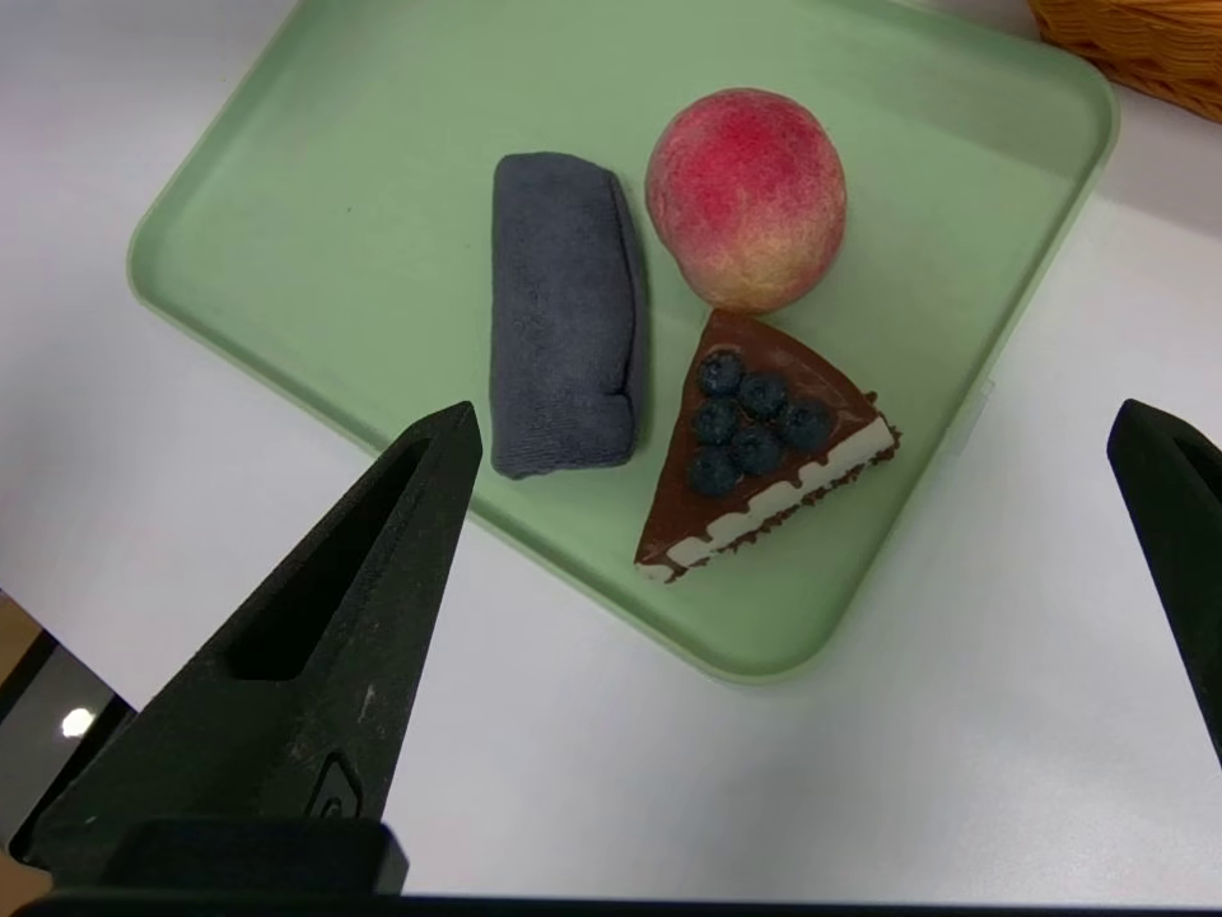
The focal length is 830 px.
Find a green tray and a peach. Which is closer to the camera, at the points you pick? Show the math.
Green tray: pixel (309, 246), depth ≈ 37.9 cm
Peach: pixel (745, 173), depth ≈ 26.2 cm
Compare the depths: 26.2 < 37.9
Closer: peach
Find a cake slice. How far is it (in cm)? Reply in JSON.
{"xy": [784, 431], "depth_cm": 25.8}
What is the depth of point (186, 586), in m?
0.349
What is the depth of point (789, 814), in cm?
27.8
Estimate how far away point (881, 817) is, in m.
0.272
